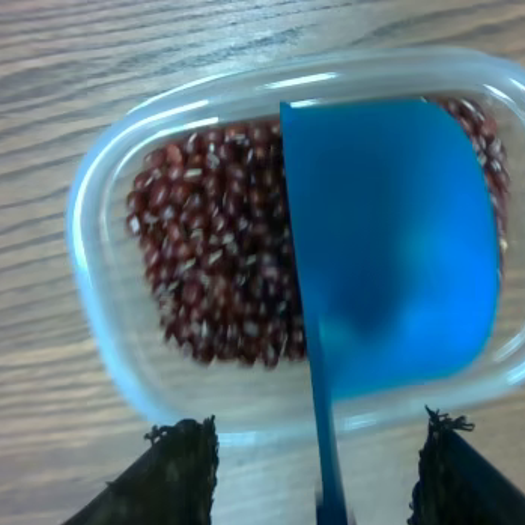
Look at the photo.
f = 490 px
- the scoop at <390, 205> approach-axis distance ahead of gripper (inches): 2.1
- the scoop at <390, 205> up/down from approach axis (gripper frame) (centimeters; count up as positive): +3.2
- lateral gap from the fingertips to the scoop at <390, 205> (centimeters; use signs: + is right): +1.7
